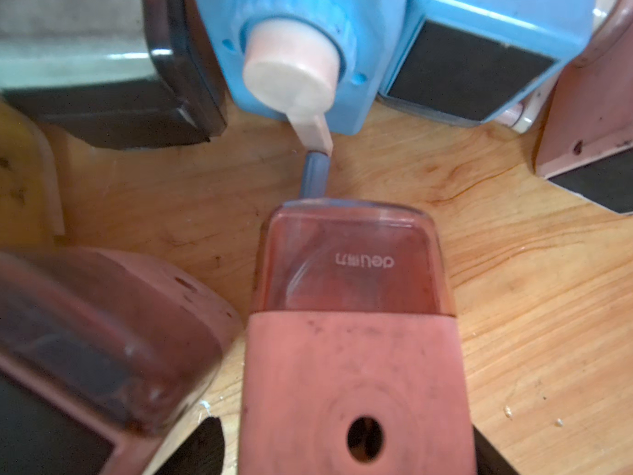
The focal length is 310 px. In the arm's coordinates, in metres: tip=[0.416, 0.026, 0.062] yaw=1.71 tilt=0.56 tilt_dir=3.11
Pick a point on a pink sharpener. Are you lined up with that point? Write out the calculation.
Pink sharpener: at (353, 350)
Where the gripper would land: (338, 433)
Gap right in the image ≈ 0.000 m
Gap up in the image ≈ 0.029 m
Image right, in the arm's axes = (cos(yaw), sin(yaw)) = (cos(1.71), sin(1.71)) = (-0.139, 0.990)
Image up, in the arm's axes = (-sin(yaw), cos(yaw)) = (-0.990, -0.139)
Move = gap right × image right + gap up × image up = 0.000 × (-0.139, 0.990) + 0.029 × (-0.990, -0.139) = (-0.029, -0.004) m
New position = tip + move = (0.416, 0.026) + (-0.029, -0.004) = (0.387, 0.022) m
Length of the move = √((-0.029)² + (-0.004)²) = 0.029 m
Lined up (within 0.02 m)? 0.029 ≥ 0.02, so no
